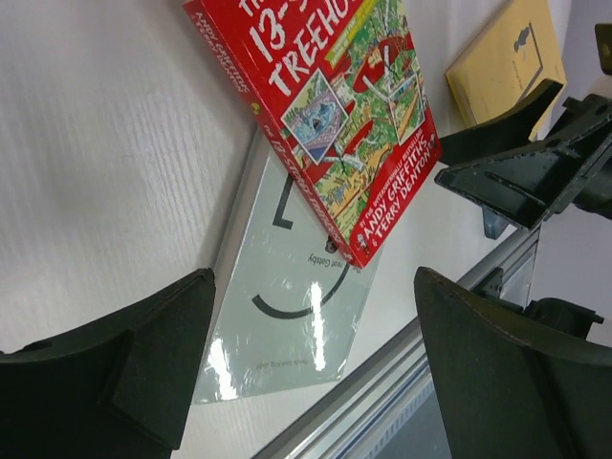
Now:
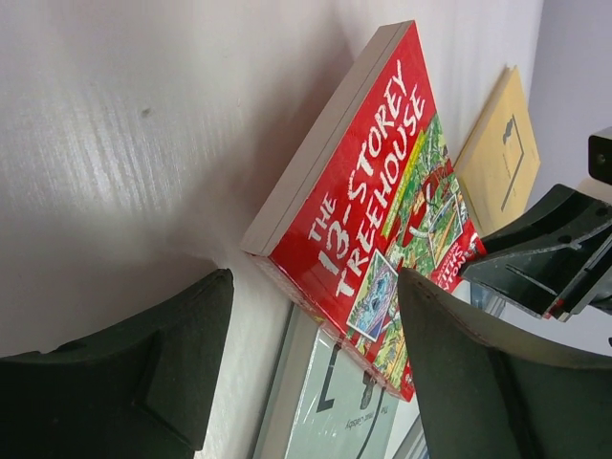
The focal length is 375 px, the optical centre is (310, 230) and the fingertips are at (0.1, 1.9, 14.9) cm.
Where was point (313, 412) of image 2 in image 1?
[268, 223]
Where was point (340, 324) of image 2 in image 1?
[273, 115]
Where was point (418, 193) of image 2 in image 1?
[373, 47]
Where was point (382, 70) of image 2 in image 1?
out of view
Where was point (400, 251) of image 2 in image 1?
[350, 92]
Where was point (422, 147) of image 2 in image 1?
[377, 3]
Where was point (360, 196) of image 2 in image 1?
[299, 3]
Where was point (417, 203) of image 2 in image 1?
[372, 57]
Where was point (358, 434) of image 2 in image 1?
[324, 275]
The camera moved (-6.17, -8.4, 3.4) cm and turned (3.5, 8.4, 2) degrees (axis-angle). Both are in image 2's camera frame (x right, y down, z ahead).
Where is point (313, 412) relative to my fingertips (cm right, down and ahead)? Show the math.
Match in image 1: (268, 223)
Lens distortion: small
With the camera's turn undone = (268, 223) rotated by (-3.5, -8.4, -2) degrees = (211, 249)
Shift in y = 249 - 412 = -163 px
Pixels from centre = 249 - 230 = 19 px
Depth = (focal length * move down - pixels from centre * move ahead) / shift = (375 * (-8.4) - 19 * 3.4) / (-163) = (-3150 - 64.6) / (-163) = -3214.6 / (-163) = 19.7 cm
Right of the camera: about 0.1 cm
Down from the camera: about 9.7 cm
Offset = (right, down, depth) - fingertips = (0.1, 9.7, 19.7) - (0.1, 1.9, 14.9) = (0.0, 7.8, 4.8) cm
Between the fingers? no
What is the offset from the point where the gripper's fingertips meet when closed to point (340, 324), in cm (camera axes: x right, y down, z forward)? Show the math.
Match in image 1: (273, 115)
Lens distortion: small
With the camera's turn undone = (273, 115) rotated by (-3.5, -8.4, -2) degrees = (214, 139)
Shift in y = 139 - 324 = -185 px
Pixels from centre = 139 - 230 = -91 px
Depth = (focal length * move down - pixels from centre * move ahead) / shift = (375 * (-8.4) - (-91) * 3.4) / (-185) = (-3150 - (-309.4)) / (-185) = -2840.6 / (-185) = 15.4 cm
Right of the camera = (x - centre x) * depth / focal length = (340 - 310) * 15.4 / 375 = 1.2 cm
Down from the camera = (y - centre y) * depth / focal length = (324 - 230) * 15.4 / 375 = 3.9 cm
Offset = (right, down, depth) - fingertips = (1.2, 3.9, 15.4) - (0.1, 1.9, 14.9) = (1.1, 2.0, 0.5) cm
Between the fingers? maybe
